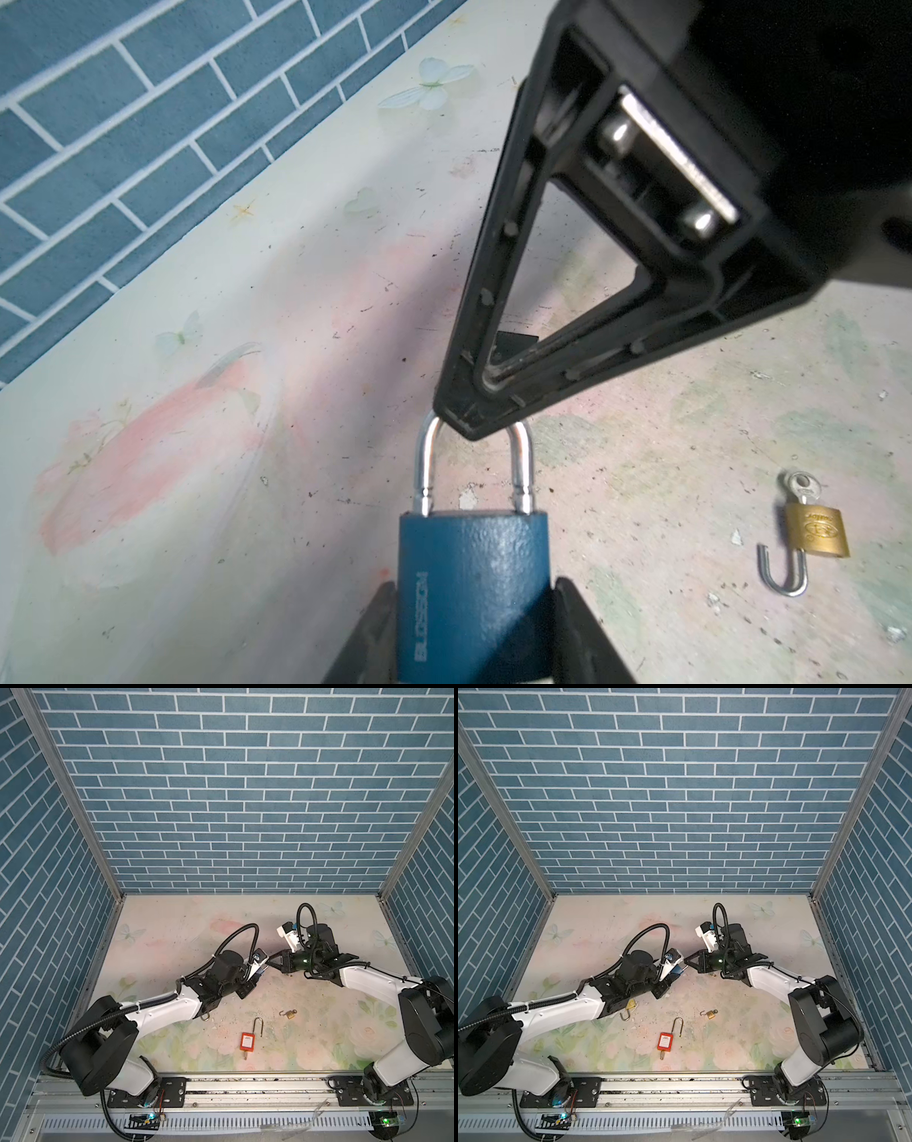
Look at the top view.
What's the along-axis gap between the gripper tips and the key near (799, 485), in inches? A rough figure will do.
3 in.
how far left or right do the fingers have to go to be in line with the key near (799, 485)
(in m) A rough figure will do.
Right 0.17 m.
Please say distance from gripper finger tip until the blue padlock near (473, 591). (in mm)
16 mm.
